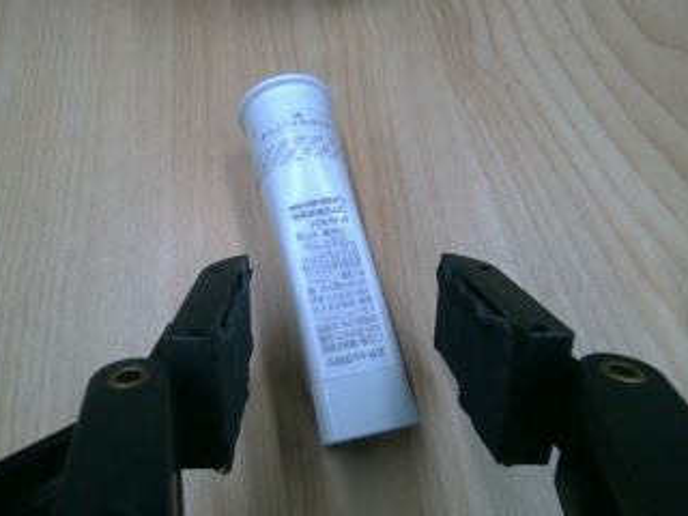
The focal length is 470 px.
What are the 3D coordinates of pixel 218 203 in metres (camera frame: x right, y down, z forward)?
(-0.036, -0.016, 0.131)

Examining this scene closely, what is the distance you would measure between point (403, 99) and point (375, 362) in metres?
0.091

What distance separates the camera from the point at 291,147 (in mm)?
112

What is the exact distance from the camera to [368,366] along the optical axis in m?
0.095

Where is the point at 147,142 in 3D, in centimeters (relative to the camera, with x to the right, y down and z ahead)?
(-6.0, -3.5, 13.8)

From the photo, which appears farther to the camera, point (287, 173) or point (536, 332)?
point (287, 173)

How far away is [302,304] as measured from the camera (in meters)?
0.099

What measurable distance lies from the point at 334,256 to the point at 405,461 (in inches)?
1.92

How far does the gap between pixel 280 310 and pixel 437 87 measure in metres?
0.090

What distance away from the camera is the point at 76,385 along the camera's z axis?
0.108 metres

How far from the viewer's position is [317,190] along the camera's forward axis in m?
0.108

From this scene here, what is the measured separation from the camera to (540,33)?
16.7cm

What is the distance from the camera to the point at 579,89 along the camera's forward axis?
6.16 inches

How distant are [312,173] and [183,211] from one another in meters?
0.043

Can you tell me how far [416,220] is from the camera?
0.132 meters

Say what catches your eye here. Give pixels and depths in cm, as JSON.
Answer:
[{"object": "white tube", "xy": [323, 248], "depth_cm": 10.3}]

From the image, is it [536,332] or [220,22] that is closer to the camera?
[536,332]

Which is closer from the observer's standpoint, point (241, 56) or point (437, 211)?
point (437, 211)
